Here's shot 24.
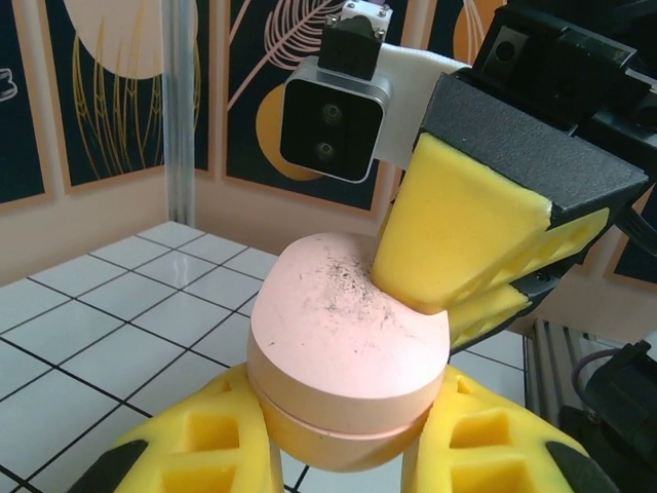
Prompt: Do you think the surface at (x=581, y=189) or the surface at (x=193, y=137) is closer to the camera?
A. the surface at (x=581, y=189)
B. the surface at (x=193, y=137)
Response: A

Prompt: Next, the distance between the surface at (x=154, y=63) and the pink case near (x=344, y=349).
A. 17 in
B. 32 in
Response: B

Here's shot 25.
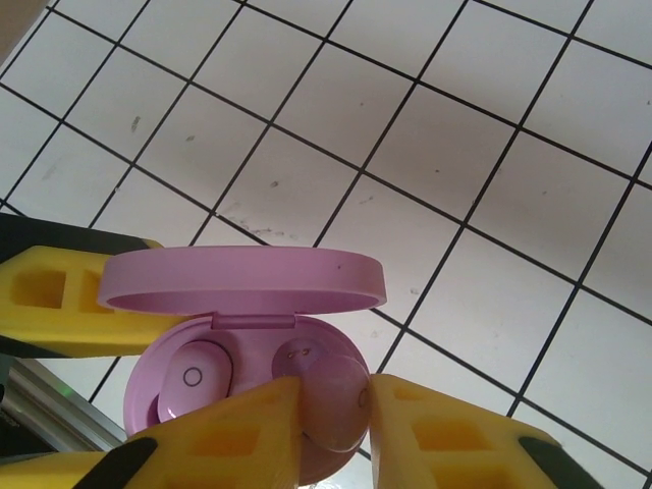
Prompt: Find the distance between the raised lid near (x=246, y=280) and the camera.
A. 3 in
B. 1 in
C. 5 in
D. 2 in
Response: A

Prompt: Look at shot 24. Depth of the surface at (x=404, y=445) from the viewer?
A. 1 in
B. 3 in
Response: B

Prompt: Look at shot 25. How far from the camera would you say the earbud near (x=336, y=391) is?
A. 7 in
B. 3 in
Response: B

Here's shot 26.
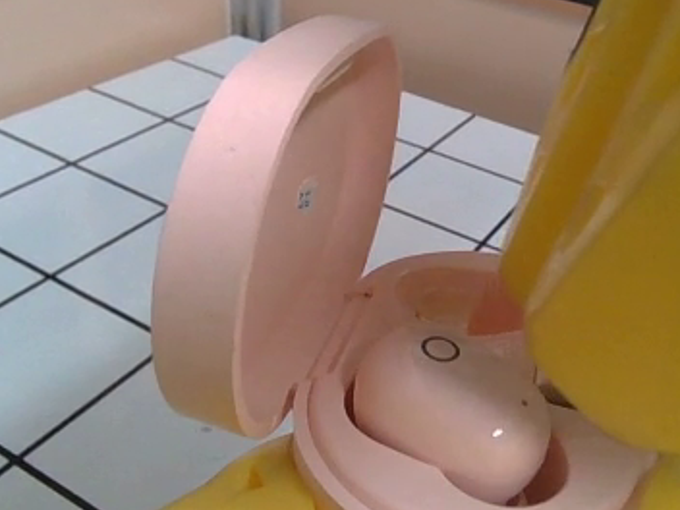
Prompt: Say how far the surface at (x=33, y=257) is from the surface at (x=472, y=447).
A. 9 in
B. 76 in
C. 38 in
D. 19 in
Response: D

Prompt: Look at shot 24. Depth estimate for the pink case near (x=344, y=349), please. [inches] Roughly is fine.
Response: 3 in

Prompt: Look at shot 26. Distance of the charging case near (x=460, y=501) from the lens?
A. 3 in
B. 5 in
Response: A

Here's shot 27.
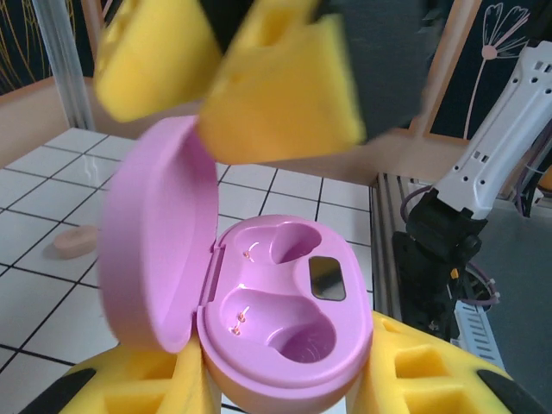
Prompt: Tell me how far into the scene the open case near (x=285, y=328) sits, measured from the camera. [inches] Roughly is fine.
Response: 3 in

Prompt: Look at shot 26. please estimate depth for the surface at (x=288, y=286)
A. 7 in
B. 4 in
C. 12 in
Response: B

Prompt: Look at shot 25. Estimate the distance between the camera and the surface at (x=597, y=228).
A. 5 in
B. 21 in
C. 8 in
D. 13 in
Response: D

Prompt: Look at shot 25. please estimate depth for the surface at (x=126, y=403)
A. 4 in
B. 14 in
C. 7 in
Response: A

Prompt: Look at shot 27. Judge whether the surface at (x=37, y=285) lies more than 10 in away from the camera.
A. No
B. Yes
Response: B

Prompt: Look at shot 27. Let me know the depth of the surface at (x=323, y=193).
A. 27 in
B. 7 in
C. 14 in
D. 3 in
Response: A

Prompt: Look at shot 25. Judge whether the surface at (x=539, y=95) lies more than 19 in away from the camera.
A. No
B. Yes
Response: A

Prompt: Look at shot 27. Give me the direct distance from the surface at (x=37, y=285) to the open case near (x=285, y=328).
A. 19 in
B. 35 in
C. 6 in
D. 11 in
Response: A

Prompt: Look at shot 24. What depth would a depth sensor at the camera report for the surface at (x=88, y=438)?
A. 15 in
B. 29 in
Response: A

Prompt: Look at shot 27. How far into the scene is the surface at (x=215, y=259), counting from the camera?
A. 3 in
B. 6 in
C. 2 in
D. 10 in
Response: A

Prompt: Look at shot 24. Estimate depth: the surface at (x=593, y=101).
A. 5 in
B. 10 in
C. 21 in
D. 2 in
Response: A

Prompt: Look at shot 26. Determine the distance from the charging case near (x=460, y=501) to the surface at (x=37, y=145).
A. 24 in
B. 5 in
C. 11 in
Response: A

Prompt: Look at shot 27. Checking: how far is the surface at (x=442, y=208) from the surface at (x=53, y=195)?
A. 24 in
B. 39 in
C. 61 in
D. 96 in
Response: A

